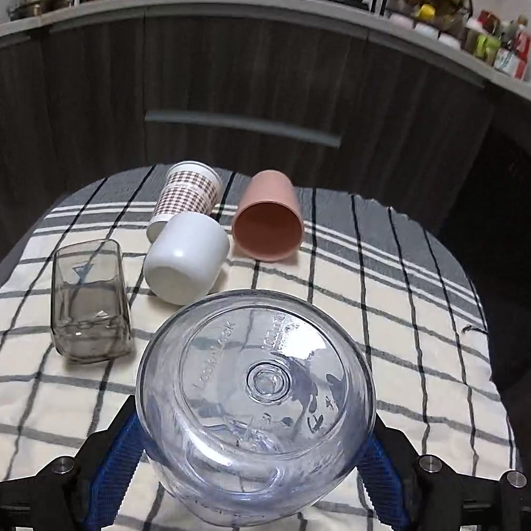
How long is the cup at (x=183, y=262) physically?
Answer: Around 8.7 cm
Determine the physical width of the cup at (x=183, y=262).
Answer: Around 6.2 cm
